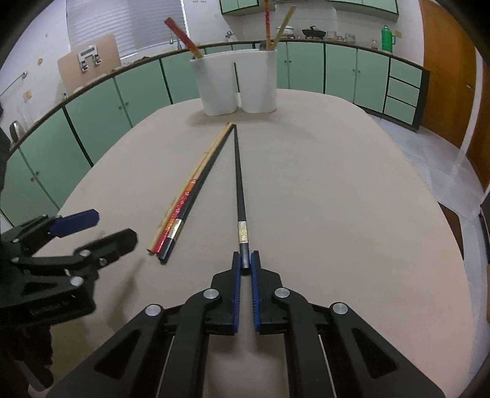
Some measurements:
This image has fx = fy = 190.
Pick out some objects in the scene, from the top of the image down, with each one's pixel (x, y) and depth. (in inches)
1. green cabinet: [215, 49], 55.1 in
2. green cabinet: [306, 60], 62.4 in
3. green cabinet: [341, 61], 52.8 in
4. green cabinet: [282, 69], 72.5 in
5. green cabinet: [372, 72], 47.3 in
6. green cabinet: [179, 74], 50.7 in
7. green cabinet: [143, 91], 44.6 in
8. light wooden chopstick: [198, 169], 8.1 in

